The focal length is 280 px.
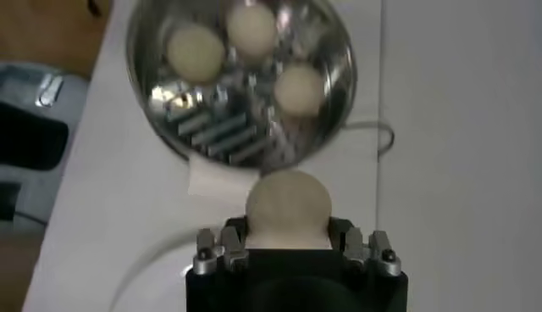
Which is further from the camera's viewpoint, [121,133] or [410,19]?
[410,19]

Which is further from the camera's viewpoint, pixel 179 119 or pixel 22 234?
pixel 22 234

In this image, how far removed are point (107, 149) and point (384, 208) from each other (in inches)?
21.74

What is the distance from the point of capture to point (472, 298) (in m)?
0.598

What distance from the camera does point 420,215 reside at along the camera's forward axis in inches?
23.96

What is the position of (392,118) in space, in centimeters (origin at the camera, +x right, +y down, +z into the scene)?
(27.5, -9.0, 64.2)

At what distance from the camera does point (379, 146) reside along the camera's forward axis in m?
0.619

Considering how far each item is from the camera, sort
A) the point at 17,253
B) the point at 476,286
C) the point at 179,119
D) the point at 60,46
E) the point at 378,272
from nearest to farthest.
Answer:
the point at 378,272, the point at 179,119, the point at 476,286, the point at 17,253, the point at 60,46

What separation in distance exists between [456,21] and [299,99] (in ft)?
2.145

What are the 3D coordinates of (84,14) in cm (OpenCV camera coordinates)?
(-89.9, -67.2, 130.0)

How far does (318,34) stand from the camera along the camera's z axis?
1.381 feet

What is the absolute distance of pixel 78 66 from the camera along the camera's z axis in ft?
4.090

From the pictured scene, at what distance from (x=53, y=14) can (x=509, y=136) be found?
181.9 cm

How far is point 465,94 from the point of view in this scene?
71.0cm

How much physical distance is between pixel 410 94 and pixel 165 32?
1.829ft

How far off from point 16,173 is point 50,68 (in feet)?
1.281

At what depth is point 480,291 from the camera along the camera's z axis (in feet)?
1.990

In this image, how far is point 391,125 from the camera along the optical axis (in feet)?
2.091

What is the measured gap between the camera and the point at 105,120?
49.4 cm

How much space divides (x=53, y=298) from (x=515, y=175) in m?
1.002

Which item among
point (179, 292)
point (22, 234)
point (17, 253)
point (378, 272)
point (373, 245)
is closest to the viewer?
point (378, 272)

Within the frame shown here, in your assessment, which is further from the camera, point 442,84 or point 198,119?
point 442,84

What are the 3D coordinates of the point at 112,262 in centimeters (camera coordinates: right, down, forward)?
(-26.6, 17.2, 45.1)
